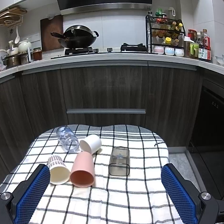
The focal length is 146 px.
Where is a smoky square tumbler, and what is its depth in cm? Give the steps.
Pixel: (119, 161)
Endpoints: (109, 161), (129, 161)
Span in the image = 129 − 109 = 20 px
Actual span ≈ 7.2 cm
Depth = focal length × actual span / span in the image = 146 × 7.2 / 20 = 52.6 cm
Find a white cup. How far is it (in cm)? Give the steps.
Pixel: (90, 143)
Endpoints: (80, 150), (100, 139)
Span in the image = √((100 − 80)² + (150 − 139)²) = 23 px
Actual span ≈ 8.8 cm
Depth = focal length × actual span / span in the image = 146 × 8.8 / 23 = 55.9 cm
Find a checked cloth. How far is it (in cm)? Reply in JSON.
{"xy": [115, 211], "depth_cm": 33.3}
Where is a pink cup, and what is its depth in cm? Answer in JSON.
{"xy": [82, 170], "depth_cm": 38.4}
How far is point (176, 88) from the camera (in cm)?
89.1
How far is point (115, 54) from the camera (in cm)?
82.2
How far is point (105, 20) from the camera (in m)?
1.17
